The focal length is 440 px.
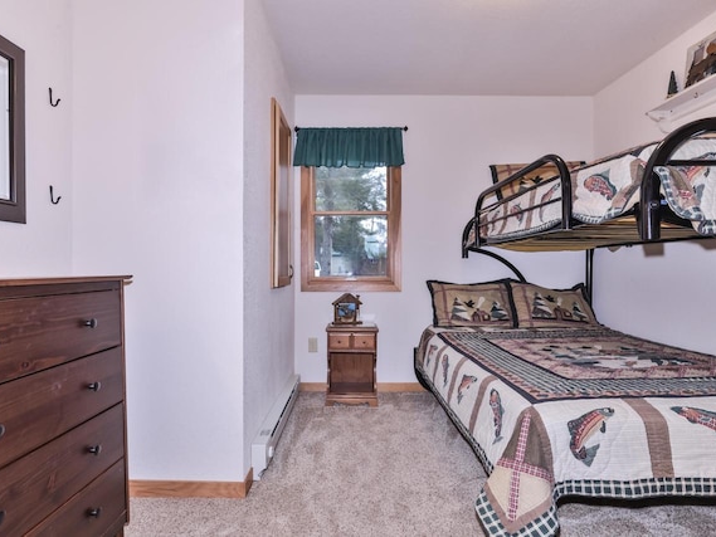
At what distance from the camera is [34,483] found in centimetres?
102

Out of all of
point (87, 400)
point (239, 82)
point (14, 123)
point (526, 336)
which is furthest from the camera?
point (526, 336)

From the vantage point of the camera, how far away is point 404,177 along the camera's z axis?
3.60 m

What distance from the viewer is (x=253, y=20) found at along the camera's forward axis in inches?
81.7

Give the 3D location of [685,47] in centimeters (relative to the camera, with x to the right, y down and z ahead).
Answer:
(197, -133, 268)

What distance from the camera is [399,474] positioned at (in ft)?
6.96

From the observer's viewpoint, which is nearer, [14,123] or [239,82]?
[14,123]

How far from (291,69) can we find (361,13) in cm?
86

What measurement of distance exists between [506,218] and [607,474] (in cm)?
148

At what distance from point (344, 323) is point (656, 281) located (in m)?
2.16

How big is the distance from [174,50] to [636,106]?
3052mm

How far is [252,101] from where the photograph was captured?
2048mm

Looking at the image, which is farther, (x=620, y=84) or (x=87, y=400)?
(x=620, y=84)

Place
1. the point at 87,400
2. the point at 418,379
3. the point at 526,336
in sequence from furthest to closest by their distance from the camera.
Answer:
1. the point at 418,379
2. the point at 526,336
3. the point at 87,400

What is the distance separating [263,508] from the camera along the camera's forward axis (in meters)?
1.79

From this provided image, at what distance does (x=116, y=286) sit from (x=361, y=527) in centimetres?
126

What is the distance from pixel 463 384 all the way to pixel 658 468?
87 cm

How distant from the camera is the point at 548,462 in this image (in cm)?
134

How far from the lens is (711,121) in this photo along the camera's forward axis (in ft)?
4.36

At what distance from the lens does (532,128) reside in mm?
3665

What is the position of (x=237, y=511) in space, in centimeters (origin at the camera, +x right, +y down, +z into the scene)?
(-49, 98, 177)

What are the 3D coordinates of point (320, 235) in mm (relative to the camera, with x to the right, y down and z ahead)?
(-315, -272, 3638)

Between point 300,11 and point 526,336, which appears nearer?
point 300,11
